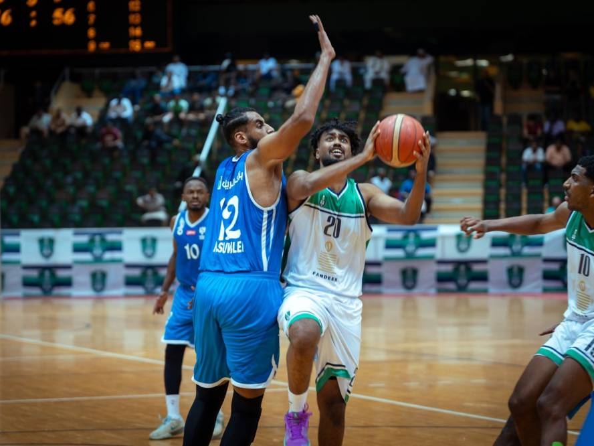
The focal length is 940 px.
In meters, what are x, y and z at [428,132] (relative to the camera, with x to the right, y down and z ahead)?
(0.72, -0.50, 5.13)

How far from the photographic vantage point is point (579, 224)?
5.13 metres

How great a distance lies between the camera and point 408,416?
715 centimetres

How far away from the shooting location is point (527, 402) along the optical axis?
4.86m

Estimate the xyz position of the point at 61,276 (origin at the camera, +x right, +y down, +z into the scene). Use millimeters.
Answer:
(-4454, 1020, 17690)

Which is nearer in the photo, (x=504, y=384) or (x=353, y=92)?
(x=504, y=384)

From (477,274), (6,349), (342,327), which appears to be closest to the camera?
(342,327)

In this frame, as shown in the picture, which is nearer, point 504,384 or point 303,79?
point 504,384

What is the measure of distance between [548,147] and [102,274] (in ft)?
31.4

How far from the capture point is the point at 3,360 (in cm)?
1017

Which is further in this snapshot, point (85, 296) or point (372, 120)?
point (372, 120)

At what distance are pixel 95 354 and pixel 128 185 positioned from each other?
10403 millimetres

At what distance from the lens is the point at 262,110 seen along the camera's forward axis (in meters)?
21.6

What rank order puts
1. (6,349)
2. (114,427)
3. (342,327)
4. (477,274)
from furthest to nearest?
(477,274)
(6,349)
(114,427)
(342,327)

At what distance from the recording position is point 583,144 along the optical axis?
65.9 feet

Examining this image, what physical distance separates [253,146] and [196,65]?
20151mm

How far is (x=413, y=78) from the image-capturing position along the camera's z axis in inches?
909

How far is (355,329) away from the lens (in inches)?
208

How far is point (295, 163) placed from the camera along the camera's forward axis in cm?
2052

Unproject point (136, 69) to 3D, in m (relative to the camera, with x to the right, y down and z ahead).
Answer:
(-4.13, -3.94, 24.01)

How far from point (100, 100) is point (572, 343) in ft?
70.2

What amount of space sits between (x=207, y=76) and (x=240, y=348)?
62.0 feet

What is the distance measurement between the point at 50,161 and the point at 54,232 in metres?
4.81
